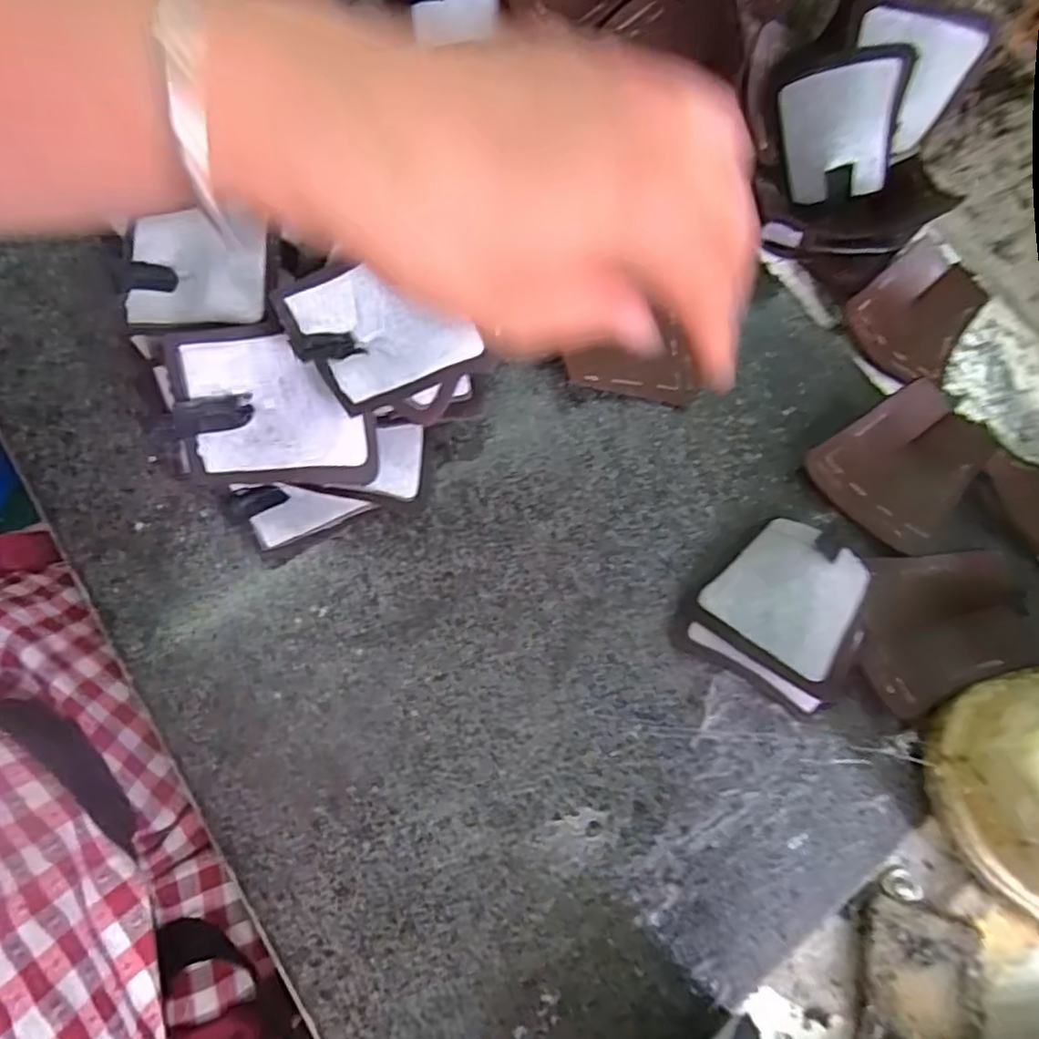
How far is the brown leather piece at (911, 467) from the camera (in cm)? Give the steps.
Endpoints: (947, 398), (844, 515)
Real size: about 7.9 cm
Apparent size = sqrt((947 - 844)^2 + (515 - 398)^2) = 156 px
Focal length: about 690 px
Depth = focal length * real size / apparent size = 690 * 7.9 / 156 = 34.9 cm
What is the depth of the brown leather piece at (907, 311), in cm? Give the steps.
Endpoints: (870, 363), (964, 268)
Real size: about 7.8 cm
Apparent size = sqrt((964 - 870)^2 + (363 - 268)^2) = 134 px
Depth = focal length * real size / apparent size = 690 * 7.8 / 134 = 40.2 cm
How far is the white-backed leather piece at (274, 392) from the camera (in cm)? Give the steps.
Endpoints: (183, 442), (376, 442)
Real size: about 8.3 cm
Apparent size = 376 - 183 = 193 px
Depth = focal length * real size / apparent size = 690 * 8.3 / 193 = 29.7 cm
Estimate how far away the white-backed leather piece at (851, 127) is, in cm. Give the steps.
Endpoints: (855, 52), (854, 197)
Real size: about 8.2 cm
Apparent size = sqrt((855 - 854)^2 + (197 - 52)^2) = 145 px
Depth = focal length * real size / apparent size = 690 * 8.2 / 145 = 39.0 cm
